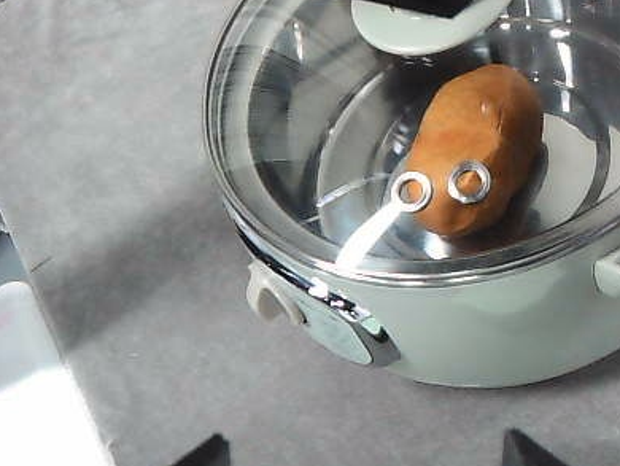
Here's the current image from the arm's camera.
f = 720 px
I'd like the distance from the camera to the potato at (477, 143). 13.1 inches
I'd like the distance from the camera to the point at (487, 88). 13.7 inches
I'd like the distance from the camera to the point at (185, 53). 24.0 inches
I'd like the distance from the camera to the point at (80, 462). 17.5 inches
I'd like the distance from the camera to the point at (67, 267). 21.0 inches
